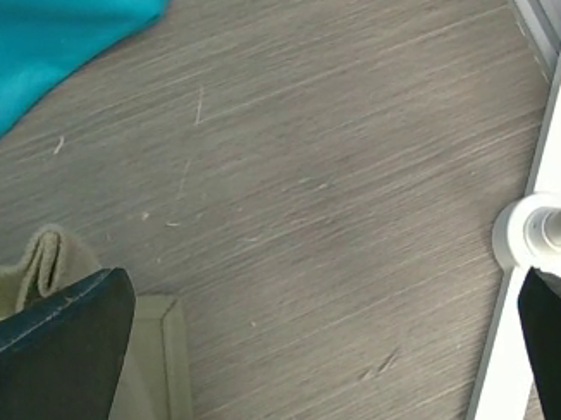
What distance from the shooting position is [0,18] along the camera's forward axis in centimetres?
37.8

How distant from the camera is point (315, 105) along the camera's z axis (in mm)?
455

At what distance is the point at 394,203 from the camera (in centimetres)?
44.3

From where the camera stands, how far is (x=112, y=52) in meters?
0.46

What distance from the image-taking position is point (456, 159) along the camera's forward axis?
0.45 metres

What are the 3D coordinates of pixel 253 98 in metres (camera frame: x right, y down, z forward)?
(-0.017, -0.074, 0.454)

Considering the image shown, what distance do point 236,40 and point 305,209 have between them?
0.13m

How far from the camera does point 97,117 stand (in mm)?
446

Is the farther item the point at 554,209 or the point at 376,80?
the point at 376,80

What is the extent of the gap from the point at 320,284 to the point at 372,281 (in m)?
0.03

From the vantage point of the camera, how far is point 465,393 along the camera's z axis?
41.9 cm

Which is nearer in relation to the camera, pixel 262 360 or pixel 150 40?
pixel 262 360

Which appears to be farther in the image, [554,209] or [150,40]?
[150,40]

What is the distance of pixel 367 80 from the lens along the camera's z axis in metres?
0.46

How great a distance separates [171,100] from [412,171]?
166mm

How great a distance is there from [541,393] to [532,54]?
391 millimetres

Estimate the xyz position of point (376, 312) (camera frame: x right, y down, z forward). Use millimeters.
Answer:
(61, 65, 428)

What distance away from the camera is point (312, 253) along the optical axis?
0.43m

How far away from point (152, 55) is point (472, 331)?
10.92 inches

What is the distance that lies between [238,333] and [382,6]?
24.7 cm

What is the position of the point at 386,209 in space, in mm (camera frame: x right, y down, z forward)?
(70, -1, 442)
